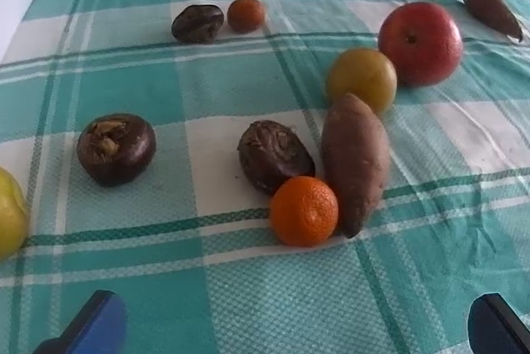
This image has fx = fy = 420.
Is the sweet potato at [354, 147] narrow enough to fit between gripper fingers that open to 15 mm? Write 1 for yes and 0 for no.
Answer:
0
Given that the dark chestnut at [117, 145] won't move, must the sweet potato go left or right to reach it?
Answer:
Left.
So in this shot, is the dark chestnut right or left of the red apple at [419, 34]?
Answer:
Left.
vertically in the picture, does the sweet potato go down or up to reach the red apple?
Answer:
Up.
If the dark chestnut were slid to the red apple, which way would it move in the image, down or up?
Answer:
Up.
